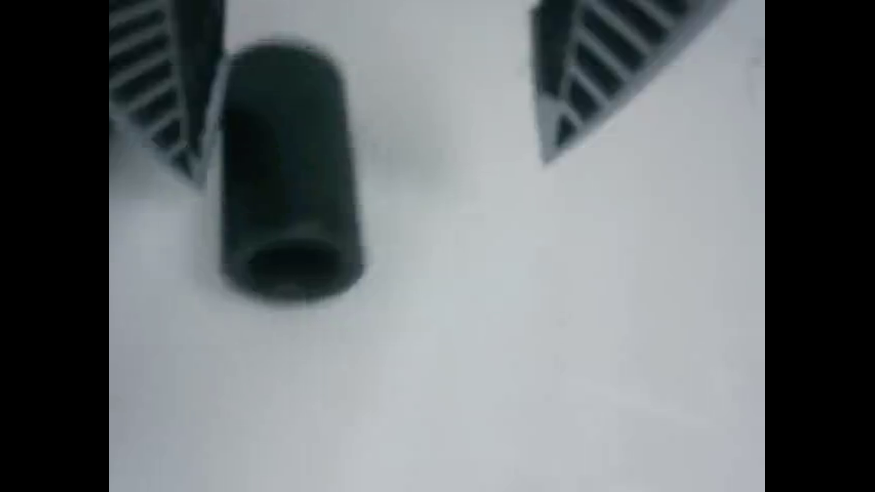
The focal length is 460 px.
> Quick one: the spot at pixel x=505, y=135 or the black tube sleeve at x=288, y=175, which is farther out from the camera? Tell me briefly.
Probably the spot at pixel x=505, y=135.
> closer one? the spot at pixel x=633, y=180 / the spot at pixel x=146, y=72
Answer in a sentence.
That's the spot at pixel x=146, y=72.
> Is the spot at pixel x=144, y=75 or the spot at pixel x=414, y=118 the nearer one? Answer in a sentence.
The spot at pixel x=144, y=75 sits closer.
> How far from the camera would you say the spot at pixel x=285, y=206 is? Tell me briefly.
4.0 in or so.
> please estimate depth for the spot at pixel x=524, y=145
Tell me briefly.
Estimated at 5.2 in.
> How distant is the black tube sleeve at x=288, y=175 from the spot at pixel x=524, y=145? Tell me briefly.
Around 2.6 in, point to point.
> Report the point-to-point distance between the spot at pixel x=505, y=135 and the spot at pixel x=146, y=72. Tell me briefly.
Approximately 3.5 in.
